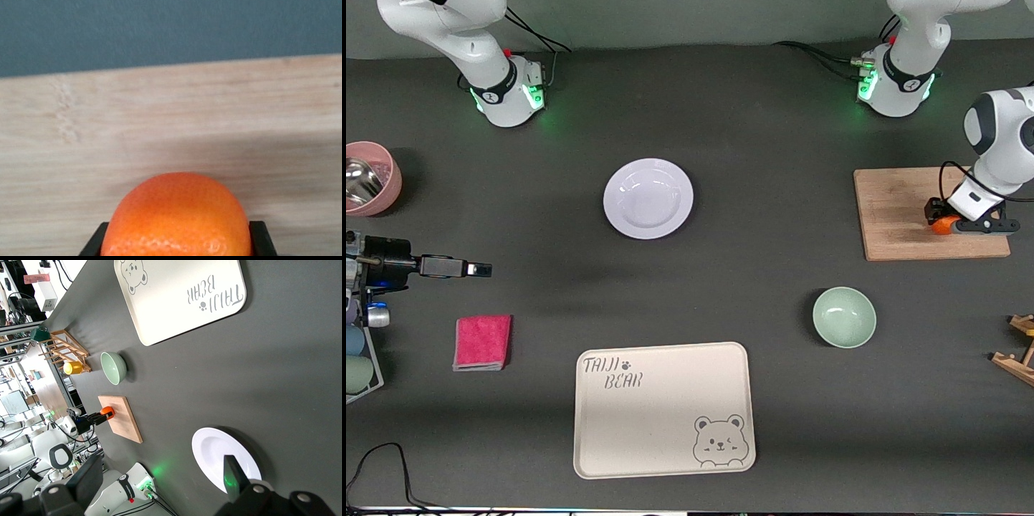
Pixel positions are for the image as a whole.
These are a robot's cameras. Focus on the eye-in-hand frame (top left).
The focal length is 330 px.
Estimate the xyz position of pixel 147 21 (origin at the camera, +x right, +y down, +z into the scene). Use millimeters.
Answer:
(-11, -54, 169)

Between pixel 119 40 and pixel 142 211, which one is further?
pixel 119 40

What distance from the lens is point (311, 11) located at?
0.518 ft

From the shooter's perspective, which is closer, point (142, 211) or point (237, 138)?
point (142, 211)

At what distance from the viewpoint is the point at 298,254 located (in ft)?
0.550

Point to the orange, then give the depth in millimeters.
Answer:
[176,247], 116 millimeters

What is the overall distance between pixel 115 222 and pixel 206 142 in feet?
0.192

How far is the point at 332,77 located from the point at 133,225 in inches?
4.44

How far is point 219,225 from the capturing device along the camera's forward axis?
0.401 feet

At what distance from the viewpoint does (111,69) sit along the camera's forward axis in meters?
0.175

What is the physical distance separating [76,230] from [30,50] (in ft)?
0.322

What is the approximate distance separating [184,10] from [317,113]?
84 mm

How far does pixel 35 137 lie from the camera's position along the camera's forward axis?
0.174 m

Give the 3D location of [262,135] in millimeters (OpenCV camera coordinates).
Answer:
(45, 4, 159)

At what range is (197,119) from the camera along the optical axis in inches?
6.38

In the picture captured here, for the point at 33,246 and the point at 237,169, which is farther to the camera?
the point at 33,246

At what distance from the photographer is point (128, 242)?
12.1 cm

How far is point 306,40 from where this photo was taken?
6.31 inches
